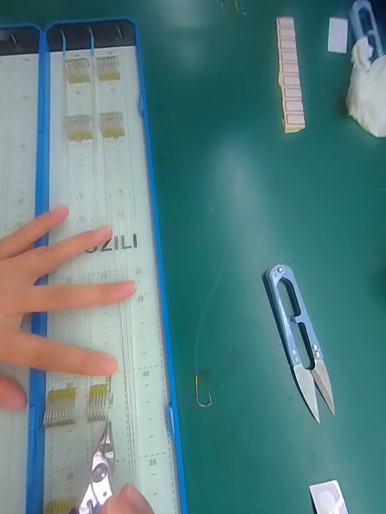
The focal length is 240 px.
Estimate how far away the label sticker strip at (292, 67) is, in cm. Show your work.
Edges: (282, 16), (295, 133)
Real size ~ 11.1 cm
Apparent size = sqrt((295 - 282)**2 + (133 - 16)**2) = 118 px
Distance from the camera = focal length * real size / apparent size = 240 * 11.1 / 118 = 22.6 cm
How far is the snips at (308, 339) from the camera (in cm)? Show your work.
Edges: (268, 269), (319, 422)
Real size ~ 11.2 cm
Apparent size = sqrt((319 - 268)**2 + (422 - 269)**2) = 161 px
Distance from the camera = focal length * real size / apparent size = 240 * 11.2 / 161 = 16.7 cm
